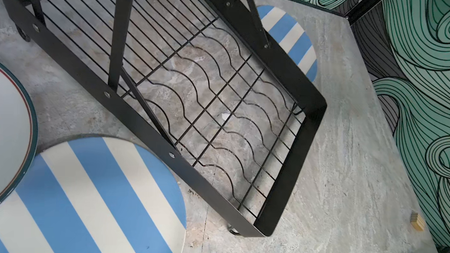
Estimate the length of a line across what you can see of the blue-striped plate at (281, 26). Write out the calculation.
Physical size ~ 18.6 cm
Edge pixels: (263, 5), (317, 66)
Apparent size = sqrt((317 - 263)**2 + (66 - 5)**2) = 81 px
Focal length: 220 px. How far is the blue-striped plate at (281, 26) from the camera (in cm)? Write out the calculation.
Distance = focal length * physical size / apparent size = 220 * 18.6 / 81 = 50.5 cm
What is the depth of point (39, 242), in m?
0.225
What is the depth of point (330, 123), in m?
0.510
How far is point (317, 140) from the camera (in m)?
0.471
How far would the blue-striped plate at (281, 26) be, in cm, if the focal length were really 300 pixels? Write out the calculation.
Distance = focal length * physical size / apparent size = 300 * 18.6 / 81 = 68.9 cm
